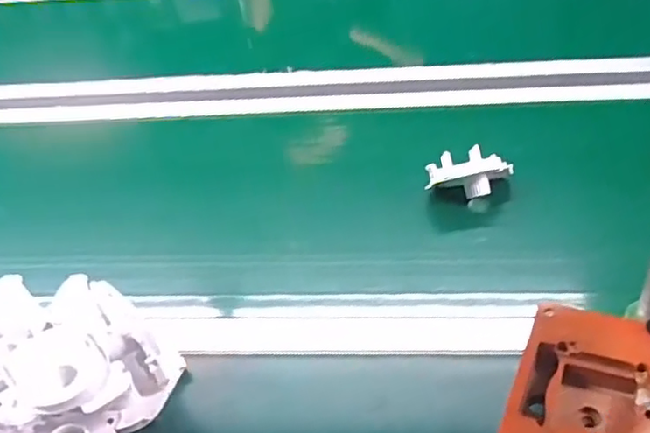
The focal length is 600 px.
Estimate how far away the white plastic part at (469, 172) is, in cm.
67.8
